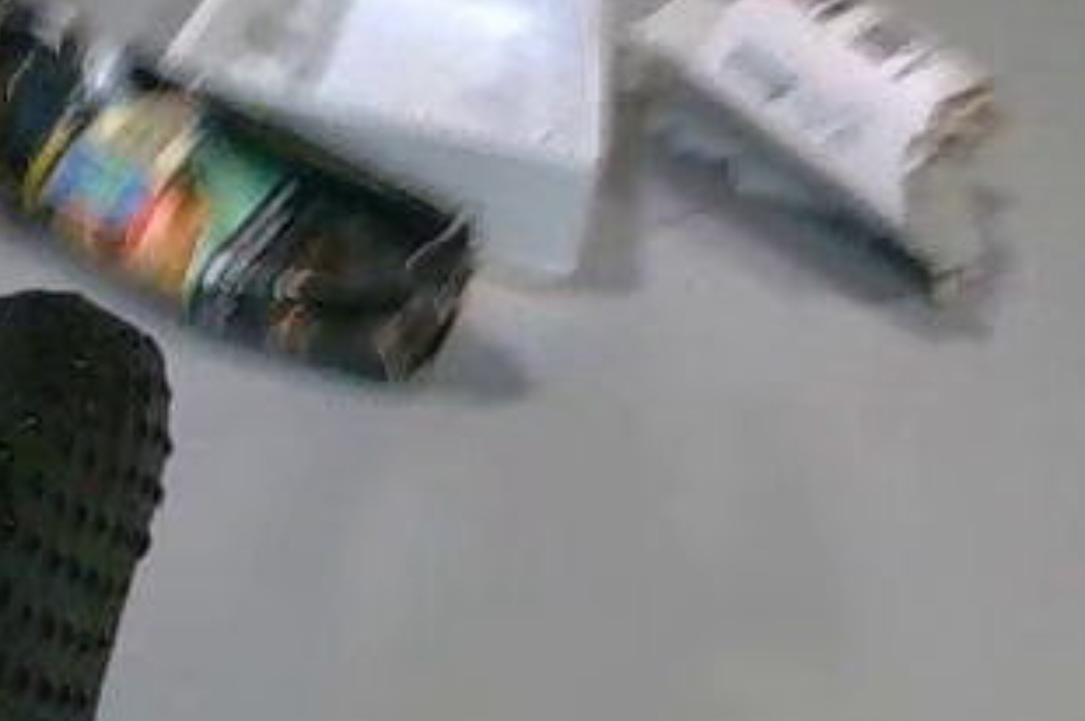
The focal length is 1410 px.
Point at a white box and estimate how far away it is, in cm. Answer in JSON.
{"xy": [418, 22], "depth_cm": 41.9}
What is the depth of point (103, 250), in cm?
27.7
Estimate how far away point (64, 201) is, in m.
0.278
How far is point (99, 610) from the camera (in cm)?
8.7
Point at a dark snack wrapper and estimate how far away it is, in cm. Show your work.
Pixel: (292, 253)
Edge pixels: (139, 282), (236, 108)
Apparent span = √((236 - 139)² + (282 - 108)²) = 199 px
Actual span ≈ 4.1 cm
Distance from the camera = focal length · actual span / apparent span = 1410 · 4.1 / 199 = 29.1 cm
